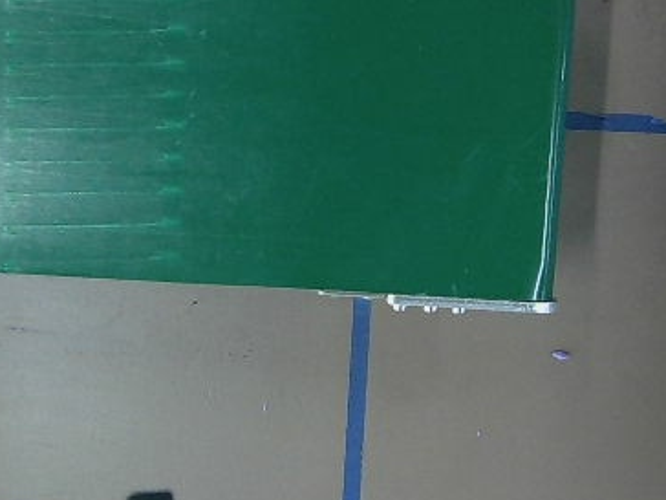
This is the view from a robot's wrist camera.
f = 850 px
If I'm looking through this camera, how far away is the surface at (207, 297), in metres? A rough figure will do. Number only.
0.48

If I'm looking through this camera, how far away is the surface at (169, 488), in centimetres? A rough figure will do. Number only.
50

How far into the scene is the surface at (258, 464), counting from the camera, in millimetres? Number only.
492

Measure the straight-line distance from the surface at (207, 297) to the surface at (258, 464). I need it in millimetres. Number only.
100

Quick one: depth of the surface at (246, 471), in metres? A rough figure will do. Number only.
0.49

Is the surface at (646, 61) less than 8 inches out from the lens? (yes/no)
No

